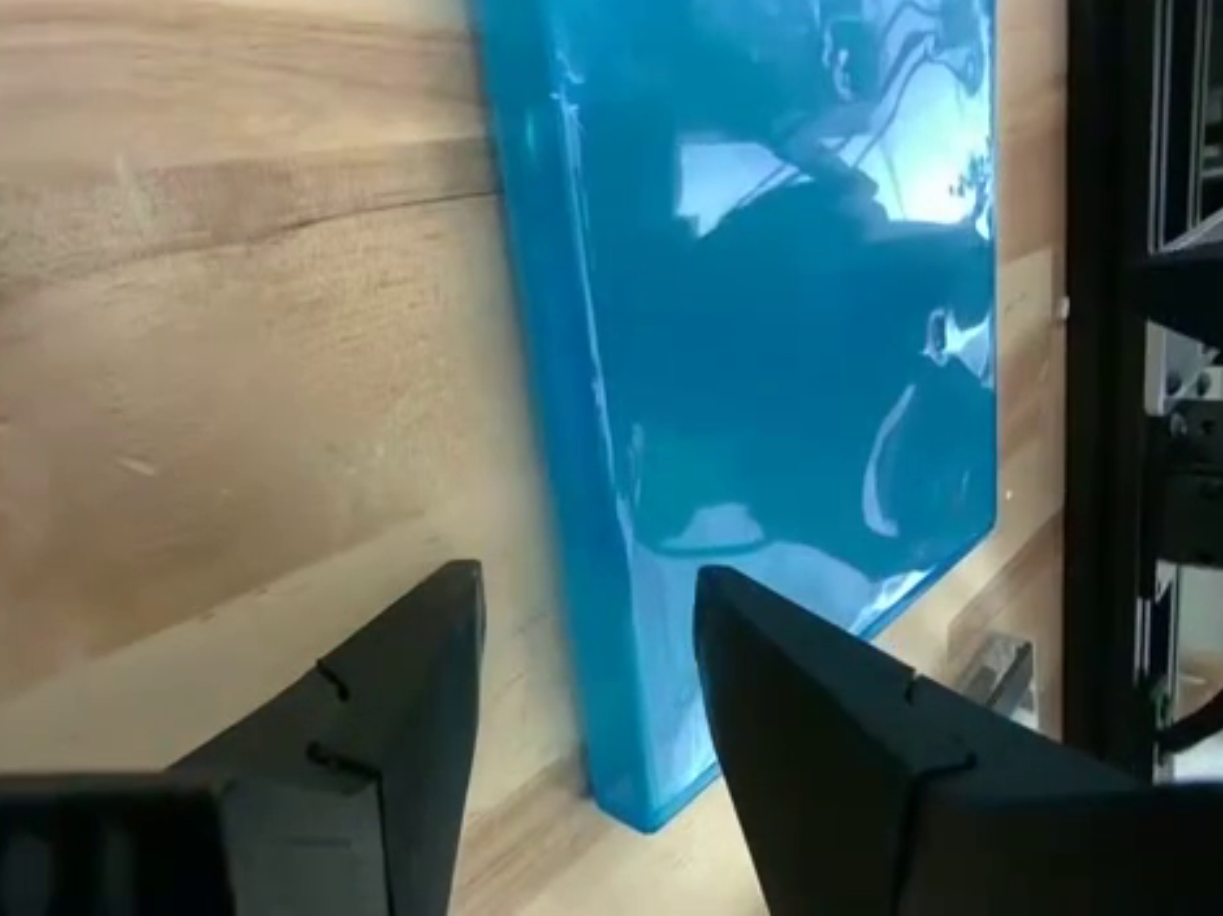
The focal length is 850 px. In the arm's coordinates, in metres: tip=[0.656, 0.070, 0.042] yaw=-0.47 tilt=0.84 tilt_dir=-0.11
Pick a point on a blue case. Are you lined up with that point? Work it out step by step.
Blue case: pixel (742, 121)
Where the gripper would land if lowered vertically: (540, 591)
Error right in the image: about 0.035 m
Error up in the image: about 0.068 m
Image right, in the arm's axes = (cos(yaw), sin(yaw)) = (cos(-0.47), sin(-0.47)) = (0.892, -0.453)
Image up, in the arm's axes = (-sin(yaw), cos(yaw)) = (0.453, 0.892)
Move = error right * image right + error up * image up = 0.035 * (0.892, -0.453) + 0.068 * (0.453, 0.892) = (0.062, 0.045) m
Goal = tip + move = (0.656, 0.070) + (0.062, 0.045) = (0.718, 0.115) m
Length of the move = sqrt(0.062^2 + 0.045^2) = 0.077 m
Lined up (within 0.02 m)? 0.077 >= 0.02, so no
